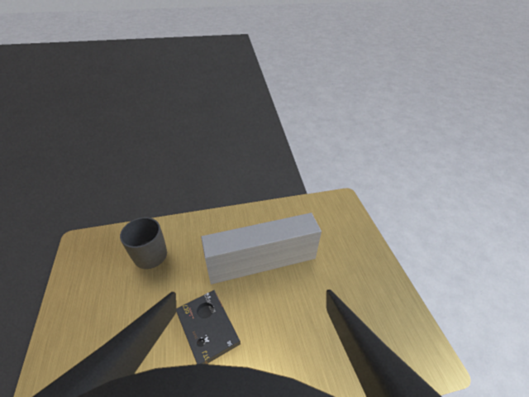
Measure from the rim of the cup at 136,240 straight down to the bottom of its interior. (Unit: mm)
42 millimetres
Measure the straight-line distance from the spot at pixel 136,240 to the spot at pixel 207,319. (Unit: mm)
142 millimetres
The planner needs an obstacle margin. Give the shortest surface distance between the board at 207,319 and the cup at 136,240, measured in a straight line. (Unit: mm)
68 millimetres
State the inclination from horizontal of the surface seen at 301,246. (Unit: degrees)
90 deg
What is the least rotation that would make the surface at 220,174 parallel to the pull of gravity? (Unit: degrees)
90 deg
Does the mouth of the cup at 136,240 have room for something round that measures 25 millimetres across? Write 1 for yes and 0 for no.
1
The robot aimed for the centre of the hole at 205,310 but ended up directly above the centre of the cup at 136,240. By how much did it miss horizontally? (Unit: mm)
112 millimetres
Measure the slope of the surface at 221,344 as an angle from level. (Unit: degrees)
1 deg
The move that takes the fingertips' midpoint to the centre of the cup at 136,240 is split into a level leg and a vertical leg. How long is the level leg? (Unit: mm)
200 millimetres
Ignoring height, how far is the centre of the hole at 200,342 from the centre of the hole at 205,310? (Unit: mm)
33 millimetres
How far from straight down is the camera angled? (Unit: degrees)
45 deg
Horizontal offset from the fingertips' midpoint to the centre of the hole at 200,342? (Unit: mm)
65 millimetres
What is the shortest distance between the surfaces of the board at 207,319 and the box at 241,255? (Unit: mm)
13 millimetres
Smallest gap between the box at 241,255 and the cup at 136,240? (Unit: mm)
52 millimetres
